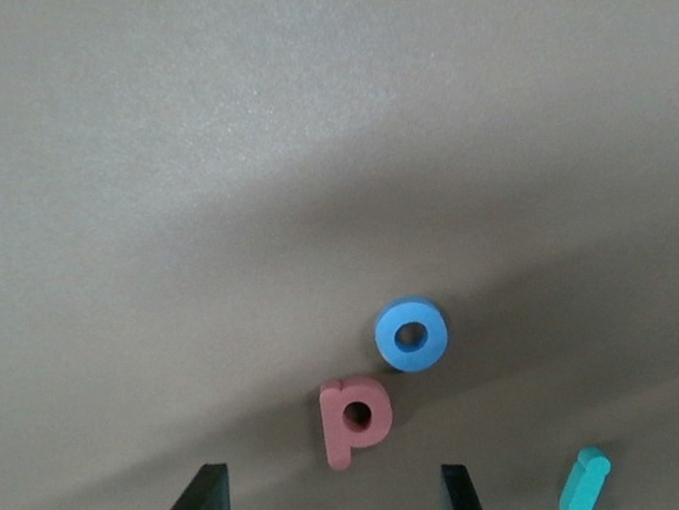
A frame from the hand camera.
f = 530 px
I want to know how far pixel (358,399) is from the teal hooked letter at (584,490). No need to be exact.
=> Roughly 4 inches
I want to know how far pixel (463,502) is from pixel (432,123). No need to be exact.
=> Roughly 4 inches
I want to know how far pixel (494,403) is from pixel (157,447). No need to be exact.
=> Roughly 5 inches
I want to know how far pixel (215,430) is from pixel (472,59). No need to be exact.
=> Roughly 6 inches
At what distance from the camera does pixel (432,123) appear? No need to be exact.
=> Roughly 7 inches
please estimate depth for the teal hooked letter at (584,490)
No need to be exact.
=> Roughly 7 inches
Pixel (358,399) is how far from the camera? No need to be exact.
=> Roughly 7 inches
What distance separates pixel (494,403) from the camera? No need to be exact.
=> Roughly 7 inches
